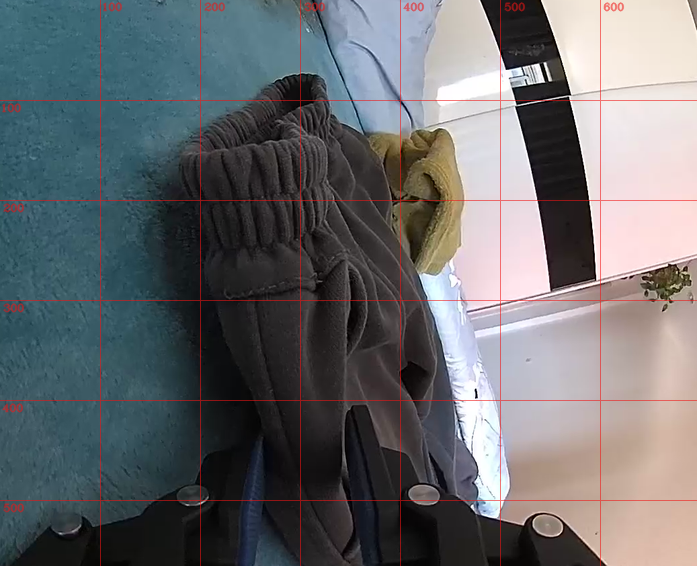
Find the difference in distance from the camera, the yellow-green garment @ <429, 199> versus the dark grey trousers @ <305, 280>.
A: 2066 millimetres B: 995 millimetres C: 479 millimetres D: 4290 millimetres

C

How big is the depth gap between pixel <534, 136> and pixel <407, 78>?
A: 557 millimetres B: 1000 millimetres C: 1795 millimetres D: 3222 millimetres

B

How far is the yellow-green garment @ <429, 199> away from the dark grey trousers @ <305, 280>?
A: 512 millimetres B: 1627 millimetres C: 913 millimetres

A

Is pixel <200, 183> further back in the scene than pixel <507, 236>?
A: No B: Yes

A

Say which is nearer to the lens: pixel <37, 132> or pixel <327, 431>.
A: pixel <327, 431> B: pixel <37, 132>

B

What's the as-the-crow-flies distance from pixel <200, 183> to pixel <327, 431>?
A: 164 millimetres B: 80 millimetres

B

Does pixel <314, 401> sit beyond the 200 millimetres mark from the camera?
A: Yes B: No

B

